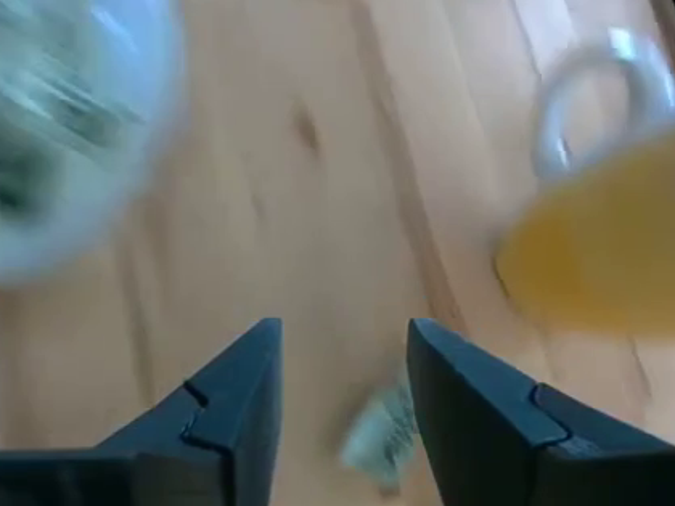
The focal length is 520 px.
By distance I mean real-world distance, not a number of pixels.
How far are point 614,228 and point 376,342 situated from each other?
0.095m

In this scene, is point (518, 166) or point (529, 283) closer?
point (529, 283)

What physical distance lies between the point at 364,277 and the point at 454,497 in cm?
13.8

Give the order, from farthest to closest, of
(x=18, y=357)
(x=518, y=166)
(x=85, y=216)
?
(x=518, y=166) → (x=18, y=357) → (x=85, y=216)

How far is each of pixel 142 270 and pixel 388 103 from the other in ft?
0.444

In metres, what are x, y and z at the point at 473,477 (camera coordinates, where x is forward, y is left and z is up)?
(0.080, -0.020, -0.034)

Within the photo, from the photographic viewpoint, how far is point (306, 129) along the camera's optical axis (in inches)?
8.95

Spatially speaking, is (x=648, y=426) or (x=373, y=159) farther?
(x=648, y=426)

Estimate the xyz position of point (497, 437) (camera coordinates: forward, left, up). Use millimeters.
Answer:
(72, -22, -25)

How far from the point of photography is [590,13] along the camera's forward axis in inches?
12.56

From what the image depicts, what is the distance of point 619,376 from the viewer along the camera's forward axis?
260mm

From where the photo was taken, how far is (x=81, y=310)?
6.95 inches

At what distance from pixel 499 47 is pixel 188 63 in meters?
0.165

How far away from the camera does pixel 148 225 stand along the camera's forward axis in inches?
7.57

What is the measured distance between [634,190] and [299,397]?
13.3cm

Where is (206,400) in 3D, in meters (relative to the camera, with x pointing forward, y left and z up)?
(0.069, 0.018, -0.020)

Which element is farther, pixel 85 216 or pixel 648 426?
pixel 648 426

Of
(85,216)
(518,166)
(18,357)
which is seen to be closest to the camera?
(85,216)

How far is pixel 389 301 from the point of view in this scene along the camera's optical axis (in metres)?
0.223

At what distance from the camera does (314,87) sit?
23.4 cm

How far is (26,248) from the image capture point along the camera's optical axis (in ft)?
0.332

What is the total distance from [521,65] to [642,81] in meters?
0.108

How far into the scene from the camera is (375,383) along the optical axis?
21.1 cm
